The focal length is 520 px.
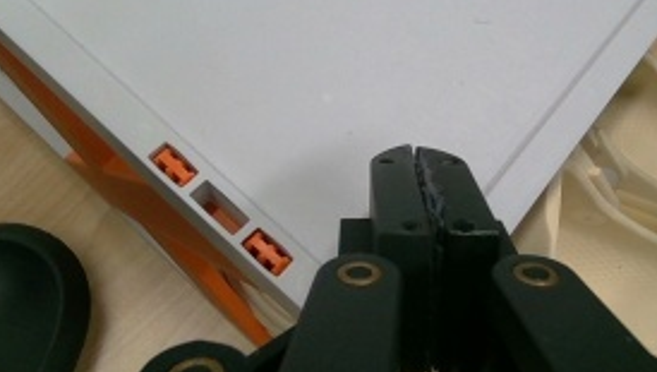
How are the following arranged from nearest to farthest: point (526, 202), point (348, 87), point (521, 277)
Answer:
point (521, 277)
point (526, 202)
point (348, 87)

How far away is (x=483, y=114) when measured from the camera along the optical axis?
123mm

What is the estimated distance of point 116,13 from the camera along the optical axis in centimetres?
12.3

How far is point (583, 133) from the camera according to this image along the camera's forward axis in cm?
12.3

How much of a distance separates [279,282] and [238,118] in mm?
39

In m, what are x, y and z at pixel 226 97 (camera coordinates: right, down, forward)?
(-0.023, -0.020, 0.118)

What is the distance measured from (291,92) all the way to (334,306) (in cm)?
6.6

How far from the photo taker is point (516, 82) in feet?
0.42

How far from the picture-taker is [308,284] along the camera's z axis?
93mm

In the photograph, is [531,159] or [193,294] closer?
[531,159]

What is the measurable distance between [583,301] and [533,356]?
0.039ft

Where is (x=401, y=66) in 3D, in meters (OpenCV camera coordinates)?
(0.018, -0.029, 0.126)

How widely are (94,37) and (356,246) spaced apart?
0.259 feet

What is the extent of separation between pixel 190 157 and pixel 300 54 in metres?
0.04

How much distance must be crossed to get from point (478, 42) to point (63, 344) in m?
0.21

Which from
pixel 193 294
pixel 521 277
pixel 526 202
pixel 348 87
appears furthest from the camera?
pixel 193 294

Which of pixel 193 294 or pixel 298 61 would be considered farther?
pixel 193 294

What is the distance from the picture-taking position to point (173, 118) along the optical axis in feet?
0.38

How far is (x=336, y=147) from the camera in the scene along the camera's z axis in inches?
4.41

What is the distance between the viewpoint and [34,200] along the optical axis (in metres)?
0.28

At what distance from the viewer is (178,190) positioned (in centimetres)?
10.7

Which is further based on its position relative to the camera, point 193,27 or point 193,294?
point 193,294

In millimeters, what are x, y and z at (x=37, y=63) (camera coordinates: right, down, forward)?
(-62, -26, 116)
